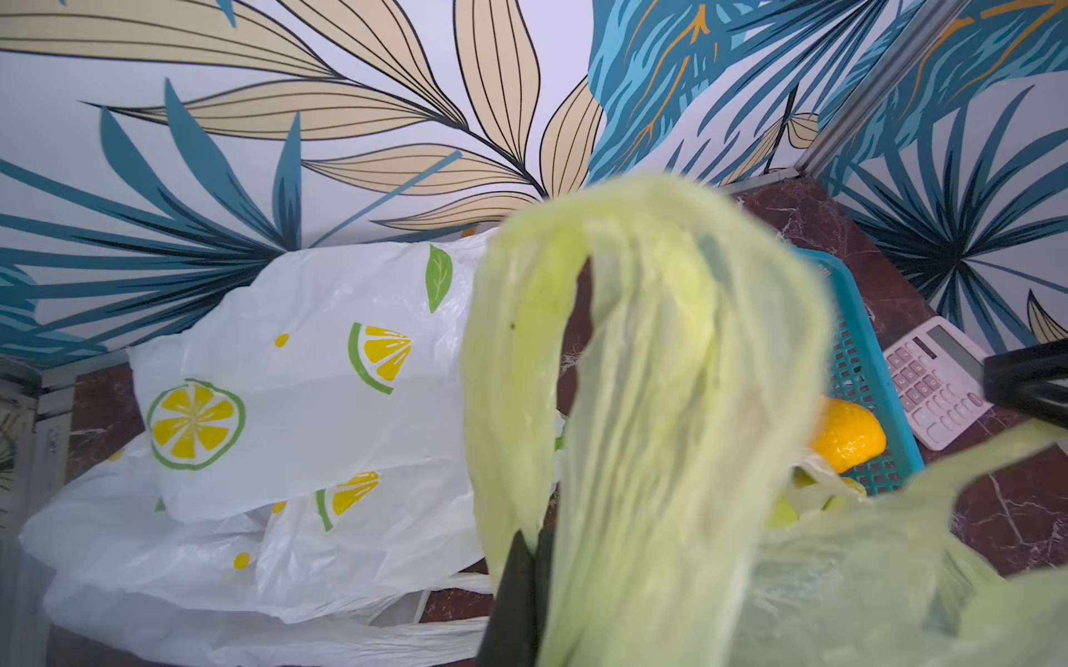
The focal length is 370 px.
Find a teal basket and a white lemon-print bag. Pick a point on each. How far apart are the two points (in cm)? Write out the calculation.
Teal basket: pixel (862, 383), depth ≈ 41.1 cm
White lemon-print bag: pixel (309, 381), depth ≈ 30.8 cm
Offset across the image ≈ 54.6 cm
Depth offset = 41.1 − 30.8 = 10.3 cm
Straight-line distance = √(offset across the image² + depth offset²) = √(54.6² + 10.3²) = 55.6 cm
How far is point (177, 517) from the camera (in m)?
0.246
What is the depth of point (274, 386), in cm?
29.7
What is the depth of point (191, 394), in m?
0.273
